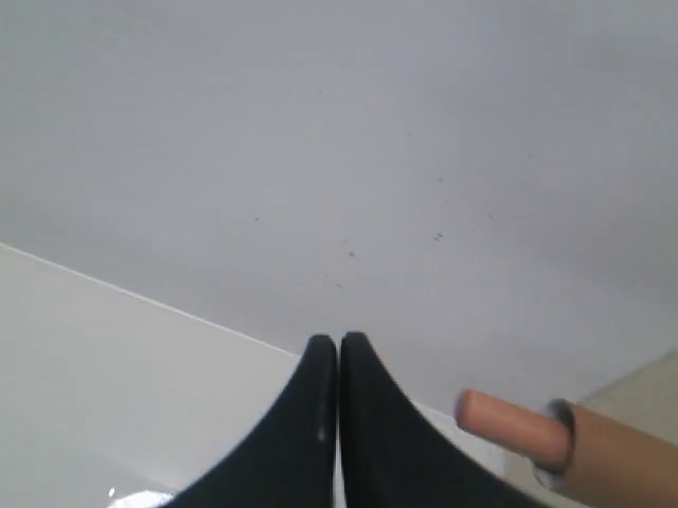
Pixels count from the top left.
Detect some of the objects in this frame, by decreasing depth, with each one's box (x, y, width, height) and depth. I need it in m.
beige board: [505, 351, 173, 157], 0.685 m
wooden rolling pin: [456, 391, 222, 117], 0.296 m

